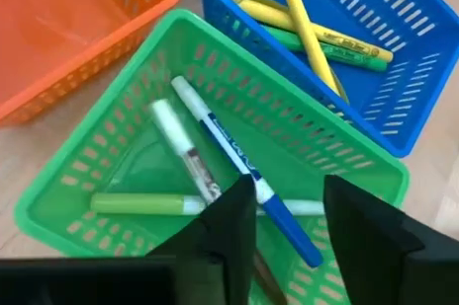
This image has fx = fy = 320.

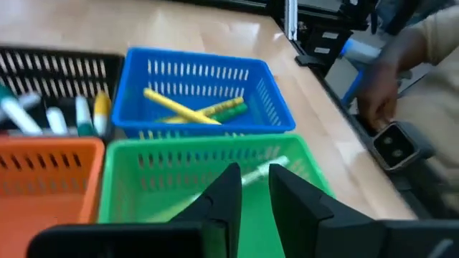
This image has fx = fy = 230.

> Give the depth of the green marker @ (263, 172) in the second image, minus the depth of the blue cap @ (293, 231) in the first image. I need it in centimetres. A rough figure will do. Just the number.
3
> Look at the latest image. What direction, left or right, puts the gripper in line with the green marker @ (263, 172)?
right
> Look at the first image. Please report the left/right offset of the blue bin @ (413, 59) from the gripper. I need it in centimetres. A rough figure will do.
right: 10
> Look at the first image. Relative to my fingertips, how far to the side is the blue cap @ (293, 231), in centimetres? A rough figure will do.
right: 1
